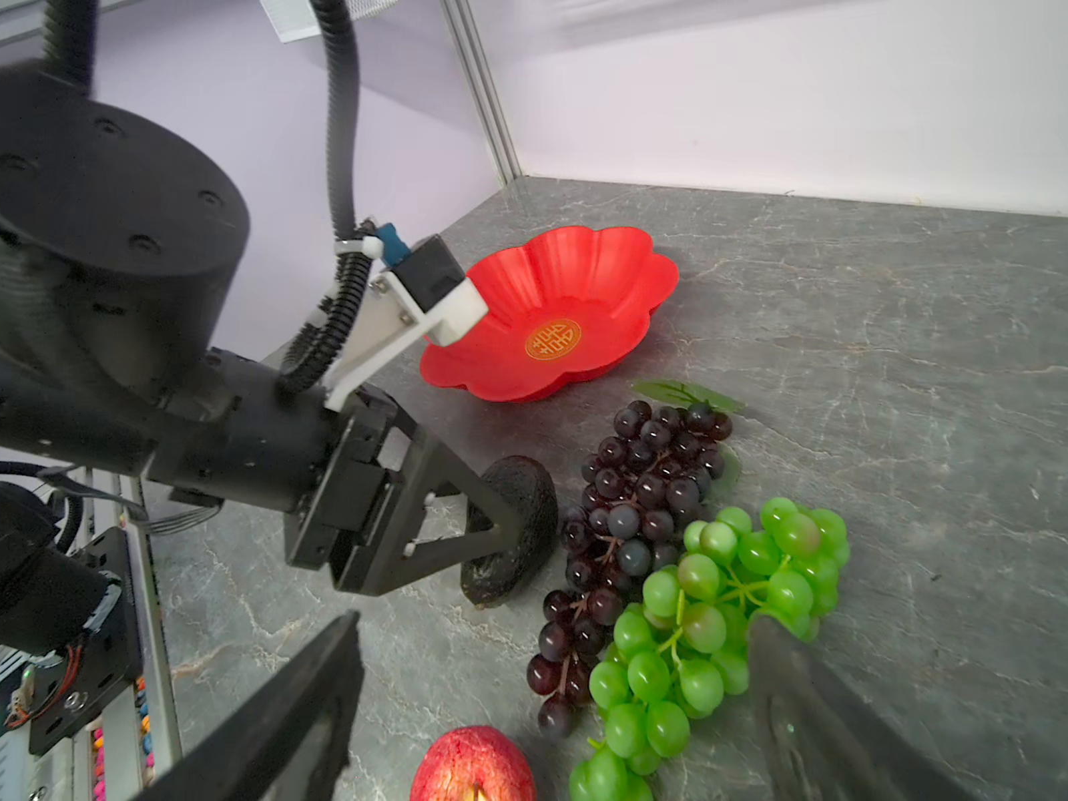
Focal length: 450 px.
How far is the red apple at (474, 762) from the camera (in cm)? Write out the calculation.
Physical span ≈ 4.7 cm
Edge pixels: (422, 762), (527, 762)
Apparent span = 527 − 422 = 105 px
Depth = focal length × physical span / apparent span = 450 × 4.7 / 105 = 20.1 cm
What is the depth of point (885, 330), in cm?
34.5
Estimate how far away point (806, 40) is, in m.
0.45
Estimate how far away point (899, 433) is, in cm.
28.7
